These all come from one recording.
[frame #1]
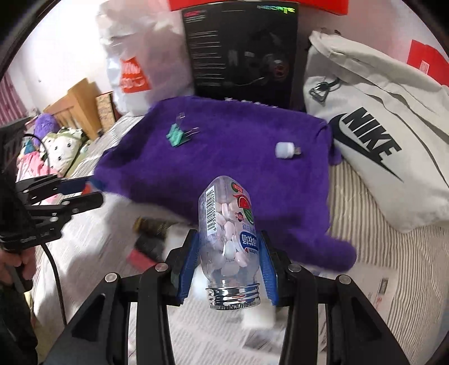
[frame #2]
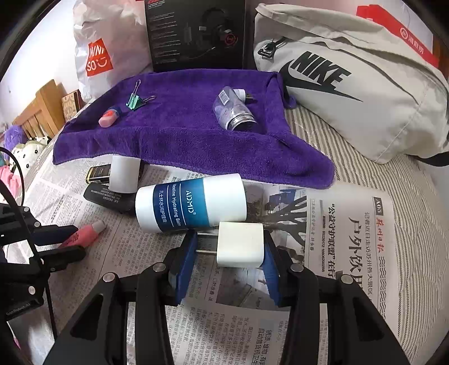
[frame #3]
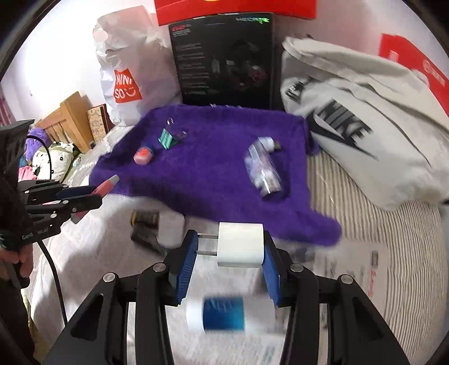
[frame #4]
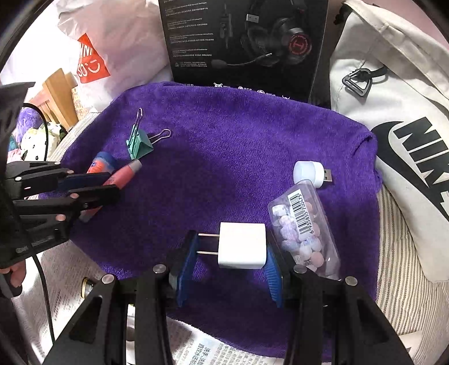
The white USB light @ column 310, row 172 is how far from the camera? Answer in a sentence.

The white USB light @ column 310, row 172 sits about 130 millimetres away.

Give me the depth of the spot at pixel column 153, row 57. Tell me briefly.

Approximately 203 millimetres.

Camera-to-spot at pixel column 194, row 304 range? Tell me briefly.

Close to 99 millimetres.

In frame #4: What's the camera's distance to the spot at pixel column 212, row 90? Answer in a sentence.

I'd estimate 188 millimetres.

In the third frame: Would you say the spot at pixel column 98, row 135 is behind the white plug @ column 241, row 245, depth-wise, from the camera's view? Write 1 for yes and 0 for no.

1

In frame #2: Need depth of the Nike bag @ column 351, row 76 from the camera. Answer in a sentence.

It's about 140 millimetres away.

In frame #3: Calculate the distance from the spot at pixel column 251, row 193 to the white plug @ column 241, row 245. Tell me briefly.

Best guess: 131 millimetres.

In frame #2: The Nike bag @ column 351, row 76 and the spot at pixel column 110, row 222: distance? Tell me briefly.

318 millimetres

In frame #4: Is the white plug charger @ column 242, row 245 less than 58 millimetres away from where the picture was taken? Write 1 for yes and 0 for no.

0

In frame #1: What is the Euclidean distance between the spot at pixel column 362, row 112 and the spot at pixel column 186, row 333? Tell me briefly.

About 342 millimetres apart.

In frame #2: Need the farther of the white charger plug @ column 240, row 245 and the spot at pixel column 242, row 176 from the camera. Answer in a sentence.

The spot at pixel column 242, row 176 is more distant.

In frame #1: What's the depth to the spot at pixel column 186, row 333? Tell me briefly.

Roughly 130 millimetres.

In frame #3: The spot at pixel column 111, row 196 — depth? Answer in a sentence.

I'd estimate 245 millimetres.

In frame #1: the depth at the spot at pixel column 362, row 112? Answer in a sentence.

It's roughly 163 millimetres from the lens.

